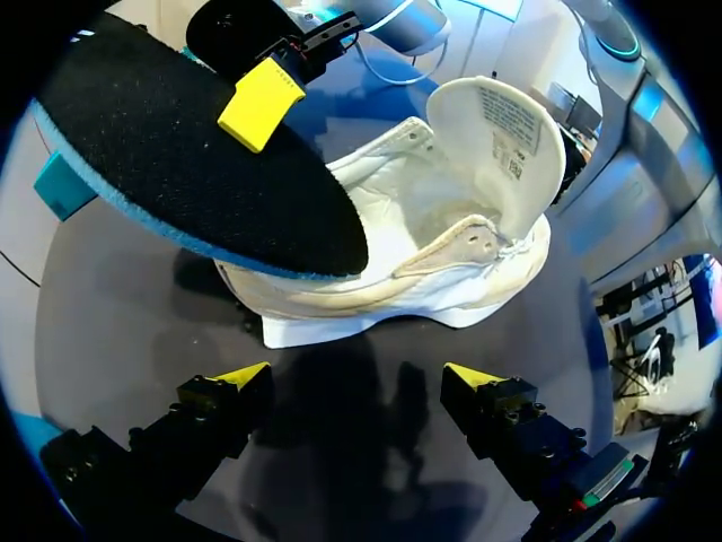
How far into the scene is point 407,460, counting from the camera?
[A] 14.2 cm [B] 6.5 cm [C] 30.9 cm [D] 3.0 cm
[A]
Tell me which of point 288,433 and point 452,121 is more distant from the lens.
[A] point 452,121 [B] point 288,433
[B]
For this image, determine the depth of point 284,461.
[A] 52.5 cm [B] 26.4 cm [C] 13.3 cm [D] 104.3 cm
[C]
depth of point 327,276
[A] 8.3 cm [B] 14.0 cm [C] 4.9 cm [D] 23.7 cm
[A]
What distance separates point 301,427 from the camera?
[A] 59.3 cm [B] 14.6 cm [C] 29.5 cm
[B]
